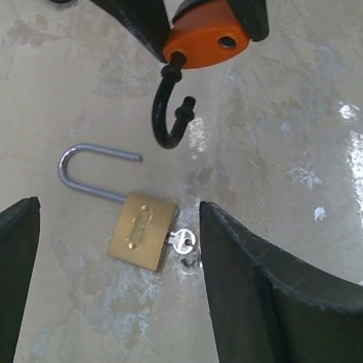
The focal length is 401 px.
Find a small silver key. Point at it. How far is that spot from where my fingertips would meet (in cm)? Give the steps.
Where the fingertips would meet: at (118, 213), depth ≈ 14.8 cm
Small silver key: at (182, 242), depth ≈ 32.5 cm
Forward = object depth - fingertip depth = 32.5 - 14.8 = 17.7 cm
Right of the fingertips ≈ 4.2 cm
Down from the fingertips ≈ 5.3 cm
Distance = sqrt(forward^2 + right^2 + down^2) = sqrt(17.7^2 + 4.2^2 + 5.3^2) = 18.9 cm
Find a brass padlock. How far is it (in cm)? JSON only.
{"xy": [141, 230], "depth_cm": 33.0}
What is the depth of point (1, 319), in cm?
10.8
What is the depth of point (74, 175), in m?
0.383
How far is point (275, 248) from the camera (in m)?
0.102
